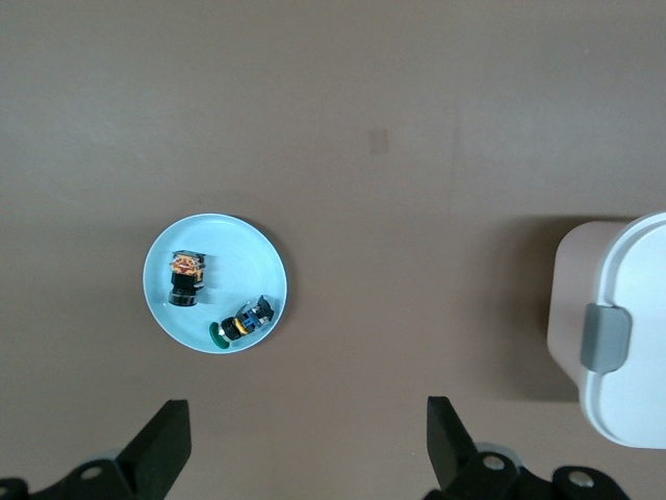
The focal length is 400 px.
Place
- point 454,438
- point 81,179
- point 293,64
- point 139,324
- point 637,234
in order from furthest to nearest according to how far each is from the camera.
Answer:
point 139,324 → point 81,179 → point 293,64 → point 637,234 → point 454,438

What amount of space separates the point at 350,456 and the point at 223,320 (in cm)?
26.8

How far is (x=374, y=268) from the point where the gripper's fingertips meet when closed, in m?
0.368

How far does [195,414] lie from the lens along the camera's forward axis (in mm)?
571

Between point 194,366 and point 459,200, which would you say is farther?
point 194,366

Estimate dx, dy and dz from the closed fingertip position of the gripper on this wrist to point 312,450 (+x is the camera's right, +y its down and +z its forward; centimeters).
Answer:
(-2.4, 21.9, 41.3)

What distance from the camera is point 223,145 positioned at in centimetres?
49.9

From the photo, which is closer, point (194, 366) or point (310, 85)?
point (310, 85)

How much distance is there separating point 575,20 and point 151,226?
571 mm

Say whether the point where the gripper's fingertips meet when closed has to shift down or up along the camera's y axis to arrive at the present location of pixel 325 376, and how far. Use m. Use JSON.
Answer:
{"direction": "down", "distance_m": 0.106}

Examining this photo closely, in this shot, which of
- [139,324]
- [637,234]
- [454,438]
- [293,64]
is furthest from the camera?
[139,324]

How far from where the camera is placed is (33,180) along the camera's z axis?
514mm

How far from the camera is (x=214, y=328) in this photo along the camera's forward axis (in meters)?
0.518

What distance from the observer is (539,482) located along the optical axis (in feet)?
0.338

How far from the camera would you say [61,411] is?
0.575m

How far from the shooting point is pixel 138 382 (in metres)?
0.564

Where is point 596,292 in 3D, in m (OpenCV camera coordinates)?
(0.244, 0.035, 0.375)

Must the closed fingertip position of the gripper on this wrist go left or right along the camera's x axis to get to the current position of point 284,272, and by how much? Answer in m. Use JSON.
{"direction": "left", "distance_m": 0.055}

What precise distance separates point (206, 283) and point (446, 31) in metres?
0.429

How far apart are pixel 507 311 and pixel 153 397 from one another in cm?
50.2

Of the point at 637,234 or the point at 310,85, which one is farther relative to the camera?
the point at 310,85

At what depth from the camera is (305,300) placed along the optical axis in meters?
0.535

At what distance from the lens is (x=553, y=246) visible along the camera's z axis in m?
0.512

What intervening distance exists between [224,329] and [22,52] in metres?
0.415

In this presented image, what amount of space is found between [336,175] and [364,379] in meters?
0.278

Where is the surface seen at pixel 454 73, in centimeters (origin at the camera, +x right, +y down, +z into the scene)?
(14.0, -21.5, 47.6)

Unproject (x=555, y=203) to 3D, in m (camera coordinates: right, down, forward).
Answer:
(0.274, -0.064, 0.502)
